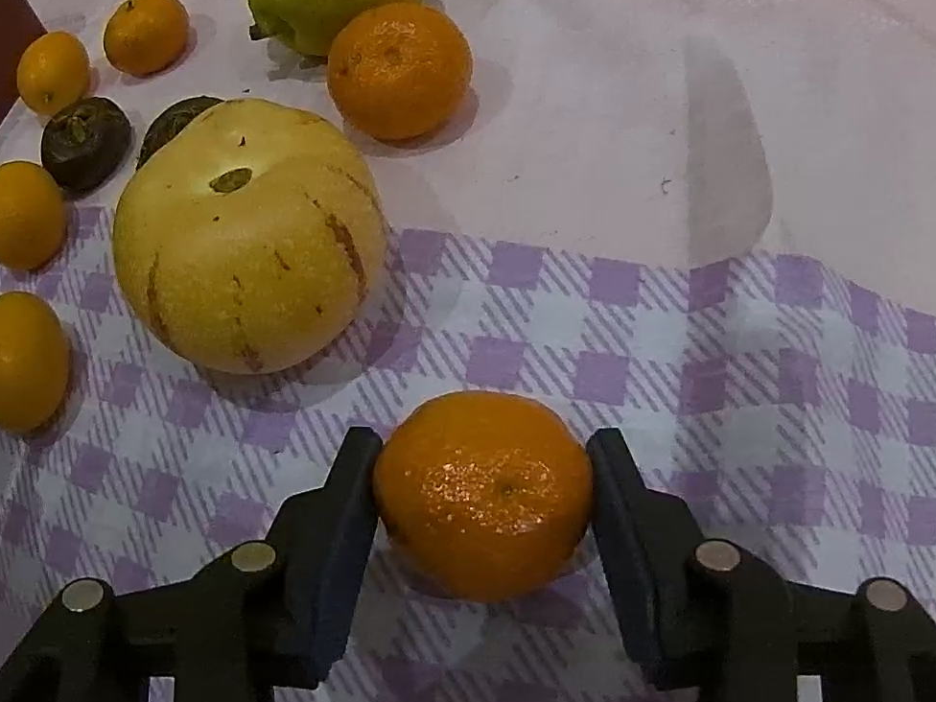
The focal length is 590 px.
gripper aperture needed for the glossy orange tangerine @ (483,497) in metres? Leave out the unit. 0.037
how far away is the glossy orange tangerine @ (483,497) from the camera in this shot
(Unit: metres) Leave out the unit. 0.095
